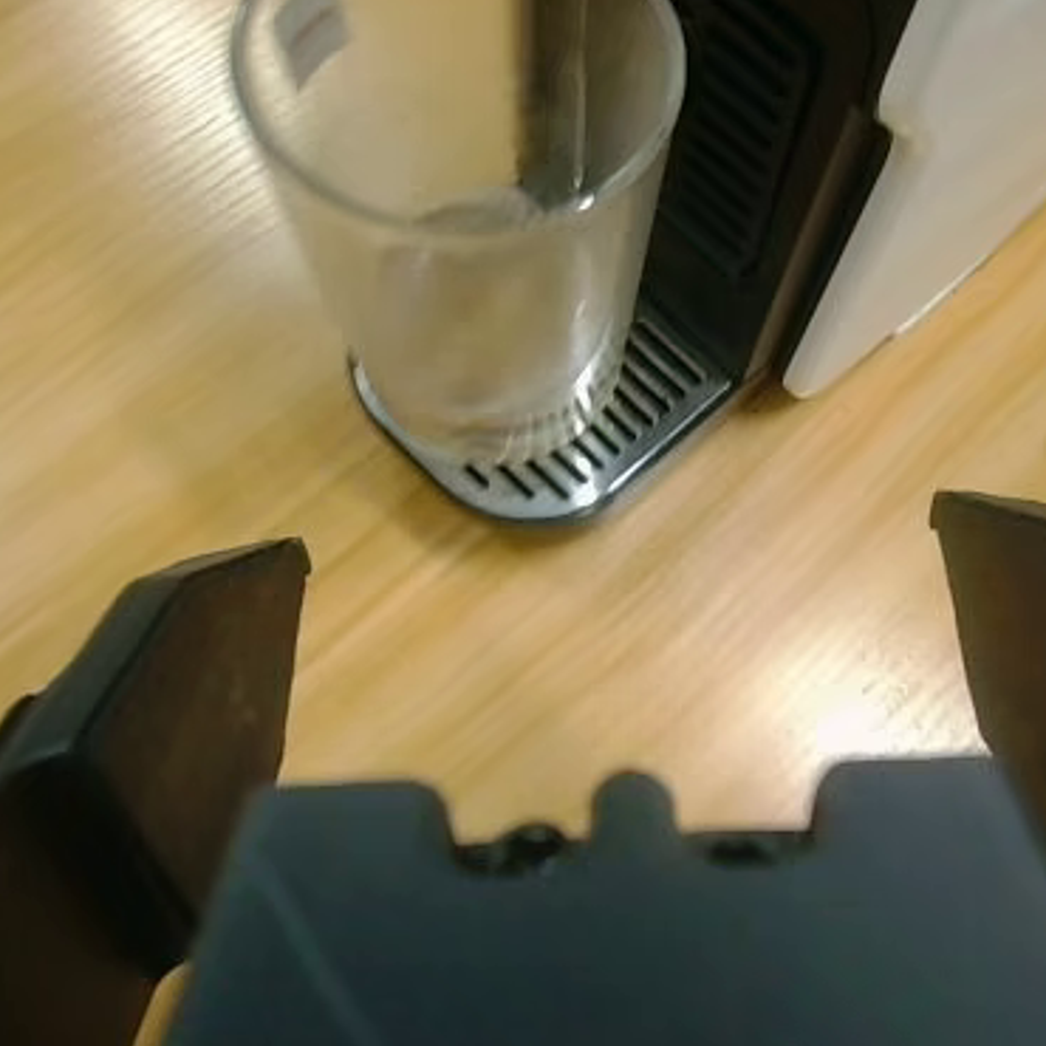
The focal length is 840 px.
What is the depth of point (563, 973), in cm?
4.6
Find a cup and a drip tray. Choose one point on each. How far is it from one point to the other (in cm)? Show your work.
Cup: at (462, 66), depth ≈ 17.9 cm
Drip tray: at (668, 385), depth ≈ 21.5 cm
Difference across the image ≈ 7.5 cm
Depth difference = 21.5 - 17.9 = 3.6 cm
Straight-line distance = √(difference across the image² + depth difference²) = √(7.5² + 3.6²) = 8.3 cm
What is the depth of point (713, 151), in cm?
16.7
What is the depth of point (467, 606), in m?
0.219
